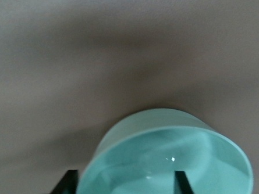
the bowl at 166,171 ahead of fingertips along the gripper's axis: 33 millimeters.
the bowl at 166,171 left-right relation to gripper: Right.
